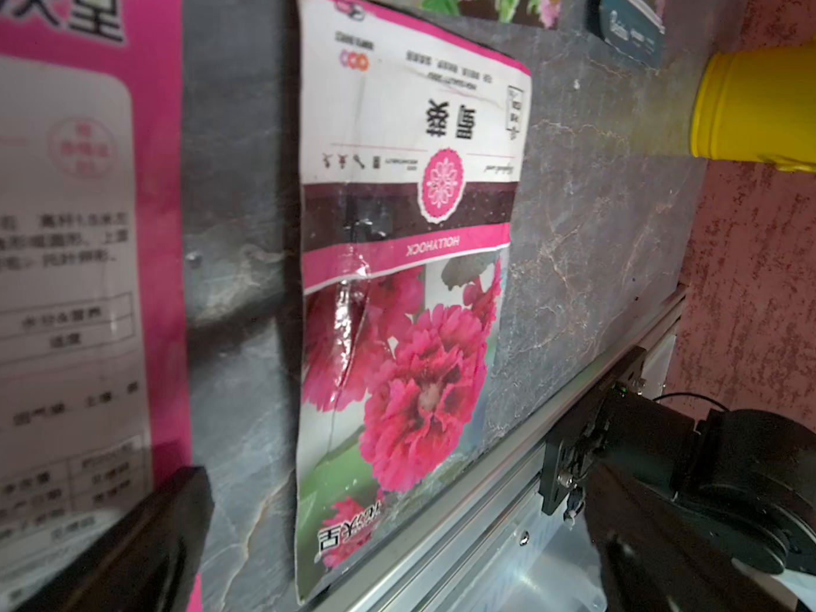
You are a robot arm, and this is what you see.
1. With image rows numbered from the top starting at zero, is the row number of the yellow pencil cup at 789,106 smaller than that of the red hollyhock at 426,387?
Yes.
2. Imagine looking back at the camera from the far side of the scene. Would the yellow pencil cup at 789,106 be on your right or left compared to the red hollyhock at 426,387?
Left.
3. Towing the yellow pencil cup at 789,106 and the red hollyhock at 426,387 away from the lens together, is the red hollyhock at 426,387 the trailing one?
Yes.
4. Quick one: tapping the yellow pencil cup at 789,106 to move it farther from the red hollyhock at 426,387. left or right side, as seen in the image?
Left.
